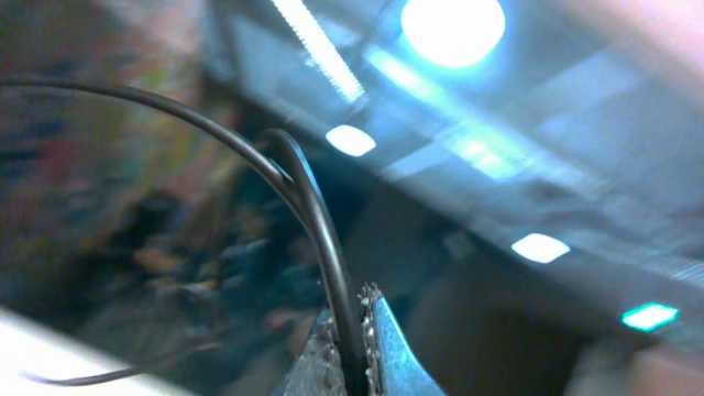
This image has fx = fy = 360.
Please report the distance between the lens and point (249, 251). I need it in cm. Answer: about 213.6 cm
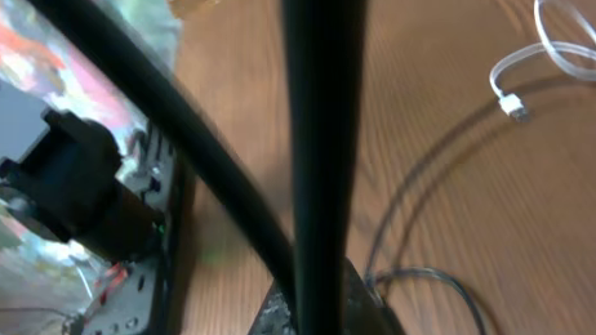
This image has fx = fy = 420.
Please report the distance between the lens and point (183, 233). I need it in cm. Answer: about 42.8 cm
